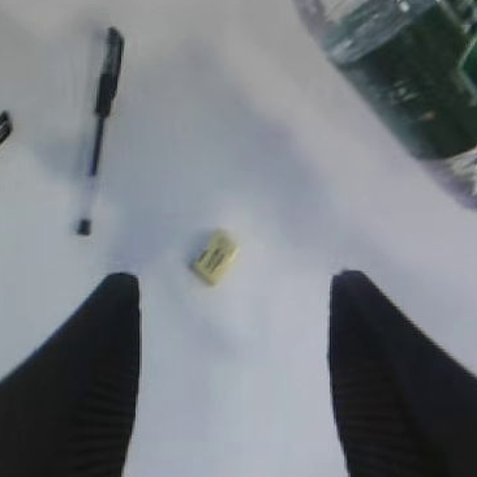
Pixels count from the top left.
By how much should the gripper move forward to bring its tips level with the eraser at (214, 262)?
11.0 inches

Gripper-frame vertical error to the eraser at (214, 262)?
down by 6.2 inches

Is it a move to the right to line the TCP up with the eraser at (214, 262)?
no

